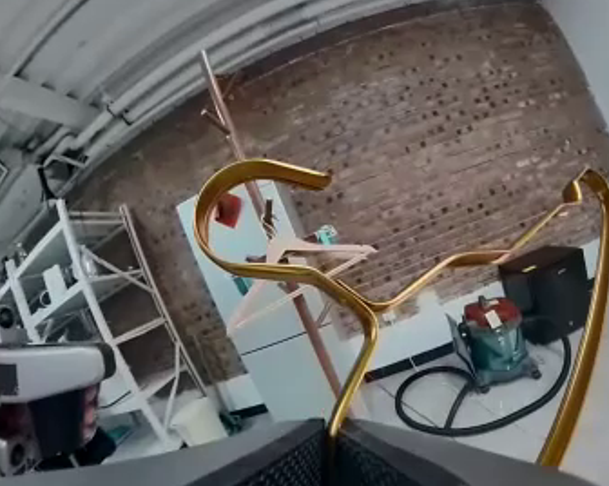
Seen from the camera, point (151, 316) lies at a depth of 2.1 m.
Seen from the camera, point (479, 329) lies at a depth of 1.2 m.
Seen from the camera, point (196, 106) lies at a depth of 2.0 m.
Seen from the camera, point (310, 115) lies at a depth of 1.9 m.
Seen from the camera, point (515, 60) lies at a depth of 1.6 m.
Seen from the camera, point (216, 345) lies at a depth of 2.0 m.
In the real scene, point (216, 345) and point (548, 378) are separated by 2.2 m, point to point.
